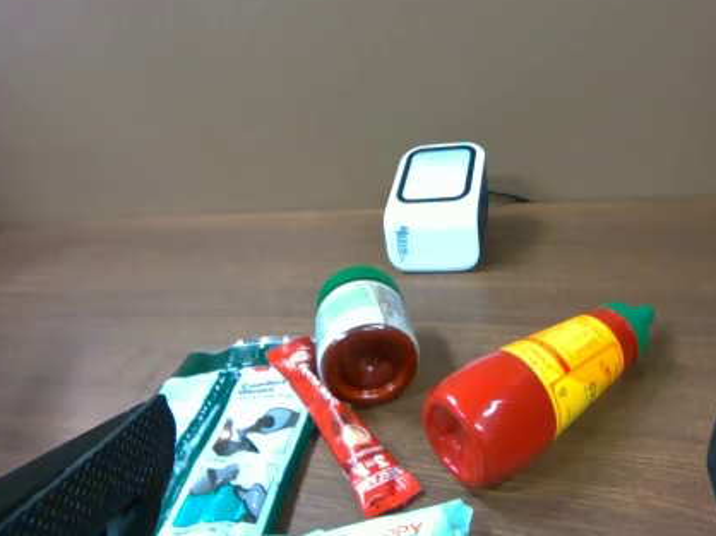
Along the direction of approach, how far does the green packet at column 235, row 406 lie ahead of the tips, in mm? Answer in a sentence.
To be level with the green packet at column 235, row 406, the gripper must still advance 211 millimeters.
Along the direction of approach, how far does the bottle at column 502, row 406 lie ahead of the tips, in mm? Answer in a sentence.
To be level with the bottle at column 502, row 406, the gripper must still advance 143 millimeters.
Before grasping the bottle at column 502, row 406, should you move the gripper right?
yes
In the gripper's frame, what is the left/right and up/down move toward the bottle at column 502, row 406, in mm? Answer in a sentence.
To center the bottle at column 502, row 406 on the tool axis, the gripper moves 29 millimeters to the right and 126 millimeters down.
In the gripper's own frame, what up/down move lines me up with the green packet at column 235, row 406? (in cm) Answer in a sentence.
The TCP, moving up or down in the end effector's frame to center on the green packet at column 235, row 406, needs to go 19.0 centimeters down.
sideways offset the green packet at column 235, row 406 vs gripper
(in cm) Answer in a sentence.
The arm's lateral step to align the jaws with the green packet at column 235, row 406 is 13.8 centimeters to the left.
